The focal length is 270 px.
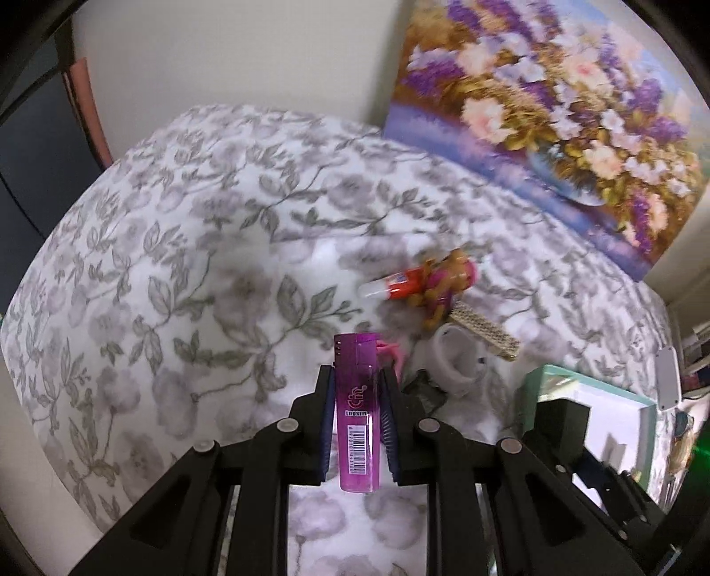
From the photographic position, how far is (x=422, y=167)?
35.9 centimetres

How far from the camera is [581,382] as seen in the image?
0.20 meters

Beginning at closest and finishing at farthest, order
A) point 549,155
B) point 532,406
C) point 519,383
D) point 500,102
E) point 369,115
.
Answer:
point 532,406 < point 519,383 < point 500,102 < point 549,155 < point 369,115

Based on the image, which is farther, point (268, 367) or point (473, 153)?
point (473, 153)

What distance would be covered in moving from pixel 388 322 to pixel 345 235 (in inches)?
3.89

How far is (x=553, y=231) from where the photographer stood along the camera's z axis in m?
0.33

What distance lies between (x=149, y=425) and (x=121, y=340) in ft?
0.31

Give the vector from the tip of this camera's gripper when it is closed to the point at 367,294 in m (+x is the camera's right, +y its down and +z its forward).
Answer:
(0.012, -0.043, 0.109)

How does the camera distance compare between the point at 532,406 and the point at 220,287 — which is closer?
the point at 532,406

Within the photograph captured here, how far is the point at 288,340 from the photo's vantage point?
0.23 meters

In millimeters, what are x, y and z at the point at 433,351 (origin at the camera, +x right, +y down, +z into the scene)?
(62, 37, 204)

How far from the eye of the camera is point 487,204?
1.104 ft

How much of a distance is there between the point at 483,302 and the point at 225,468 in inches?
10.47

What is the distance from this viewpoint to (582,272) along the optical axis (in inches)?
11.98

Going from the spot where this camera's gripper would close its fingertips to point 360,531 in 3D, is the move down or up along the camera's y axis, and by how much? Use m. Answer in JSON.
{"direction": "down", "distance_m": 0.142}

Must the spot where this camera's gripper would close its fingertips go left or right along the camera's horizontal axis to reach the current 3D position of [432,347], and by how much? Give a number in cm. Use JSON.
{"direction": "right", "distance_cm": 6.2}

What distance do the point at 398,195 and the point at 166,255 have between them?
288 millimetres

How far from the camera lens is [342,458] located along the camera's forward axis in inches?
4.41

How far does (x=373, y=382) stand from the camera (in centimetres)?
11.5

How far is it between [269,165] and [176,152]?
20.6 cm

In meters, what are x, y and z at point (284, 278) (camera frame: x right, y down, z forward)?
(-0.066, -0.024, 0.251)

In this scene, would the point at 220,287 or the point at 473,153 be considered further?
the point at 473,153

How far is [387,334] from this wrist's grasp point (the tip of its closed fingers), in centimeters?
11.0

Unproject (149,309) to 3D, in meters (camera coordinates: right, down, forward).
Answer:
(-0.208, 0.005, 0.220)

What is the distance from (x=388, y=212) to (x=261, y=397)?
0.784 ft

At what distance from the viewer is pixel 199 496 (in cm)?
4.5

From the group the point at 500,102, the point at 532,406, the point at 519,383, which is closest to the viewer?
the point at 532,406
